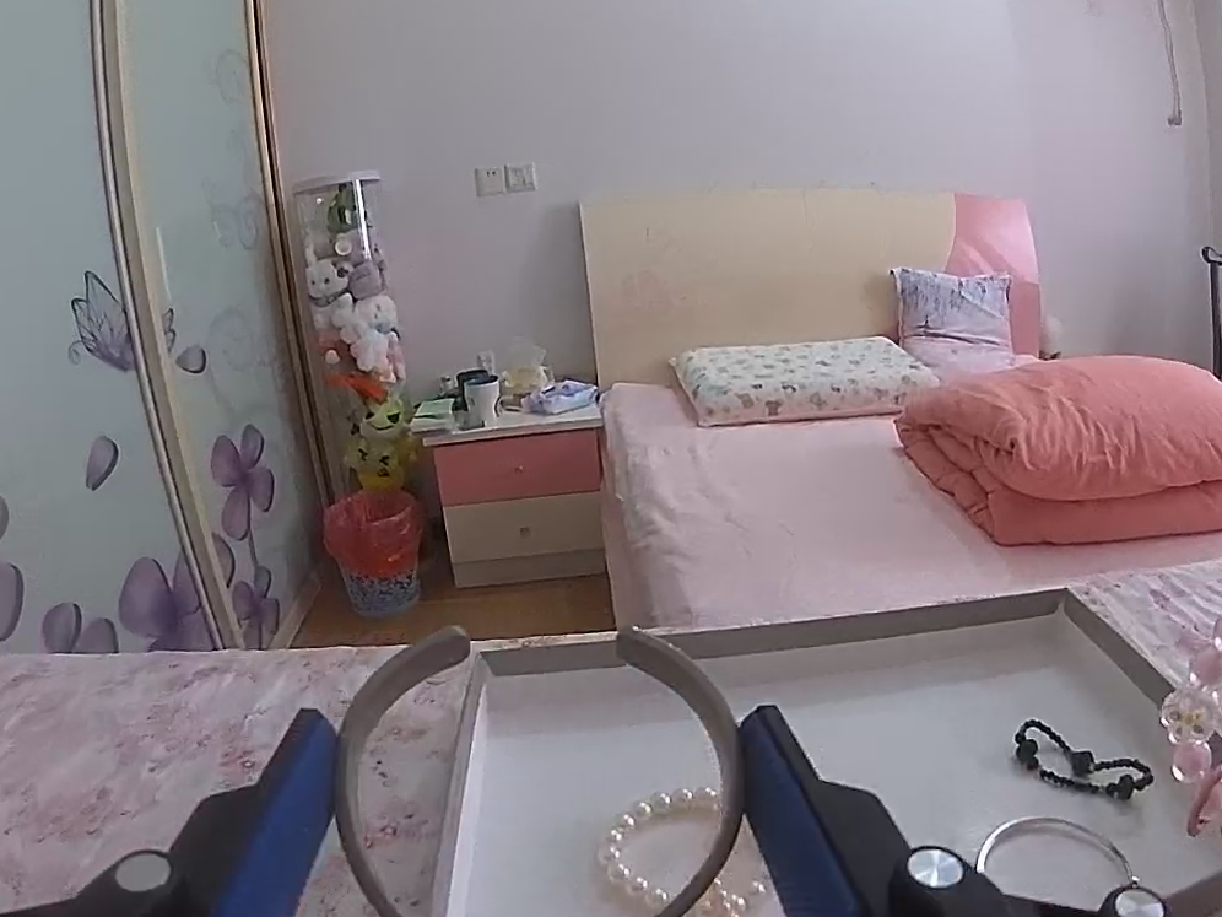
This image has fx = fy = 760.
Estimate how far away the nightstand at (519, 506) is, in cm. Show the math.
Physical span ≈ 46.6 cm
Edges: (509, 413), (528, 581)
Span in the image = sqrt((528 - 509)^2 + (581 - 413)^2) = 169 px
Distance = focal length * physical span / span in the image = 760 * 46.6 / 169 = 209.6 cm
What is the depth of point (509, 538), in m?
2.044
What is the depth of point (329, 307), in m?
1.960
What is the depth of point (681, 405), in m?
1.930
